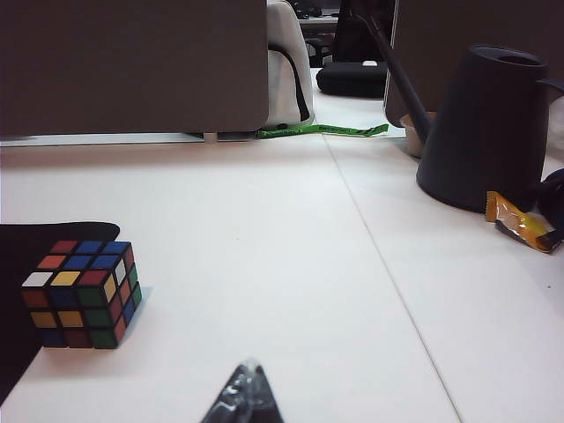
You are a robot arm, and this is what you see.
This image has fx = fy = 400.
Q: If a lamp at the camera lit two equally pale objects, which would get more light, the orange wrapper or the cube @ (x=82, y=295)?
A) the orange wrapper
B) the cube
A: B
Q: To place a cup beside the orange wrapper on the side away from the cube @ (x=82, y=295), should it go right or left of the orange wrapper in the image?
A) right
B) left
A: A
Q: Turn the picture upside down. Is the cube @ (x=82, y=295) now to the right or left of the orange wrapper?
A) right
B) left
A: A
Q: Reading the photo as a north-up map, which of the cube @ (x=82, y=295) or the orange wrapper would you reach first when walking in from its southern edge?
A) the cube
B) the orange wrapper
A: A
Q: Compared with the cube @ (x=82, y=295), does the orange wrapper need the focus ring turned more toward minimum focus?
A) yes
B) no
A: B
